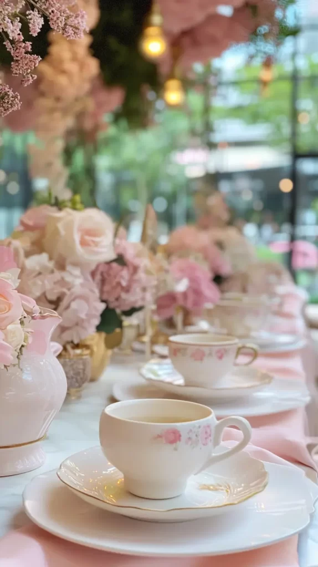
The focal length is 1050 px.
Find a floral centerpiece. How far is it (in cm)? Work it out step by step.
Location: (66, 274)
Opposite edges: (57, 204), (79, 386)
Size in pixels = sqrt((79 - 57)^2 + (386 - 204)^2) = 183 px
Real size: about 20.6 cm
Depth = focal length * real size / size in pixels = 1050 * 20.6 / 183 = 118.2 cm
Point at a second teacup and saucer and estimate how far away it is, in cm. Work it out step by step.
Location: (205, 369)
Opposite edges: (143, 365), (271, 376)
Size in pixels = sqrt((271 - 143)^2 + (376 - 365)^2) = 128 px
Real size: about 14.3 cm
Depth = focal length * real size / size in pixels = 1050 * 14.3 / 128 = 117.3 cm
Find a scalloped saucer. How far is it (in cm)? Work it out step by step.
Location: (176, 509)
Opposite edges: (62, 482), (263, 489)
Size in pixels = sqrt((263 - 62)^2 + (489 - 482)^2) = 201 px
Real size: about 16.6 cm
Depth = focal length * real size / size in pixels = 1050 * 16.6 / 201 = 86.7 cm
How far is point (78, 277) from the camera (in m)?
1.18
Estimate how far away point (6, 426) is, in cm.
93.4
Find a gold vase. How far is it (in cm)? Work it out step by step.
Location: (76, 367)
Opposite edges: (75, 345), (77, 398)
Size in pixels = sqrt((77 - 75)^2 + (398 - 345)^2) = 53 px
Real size: about 6.0 cm
Depth = focal length * real size / size in pixels = 1050 * 6.0 / 53 = 118.9 cm
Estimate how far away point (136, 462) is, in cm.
84.9
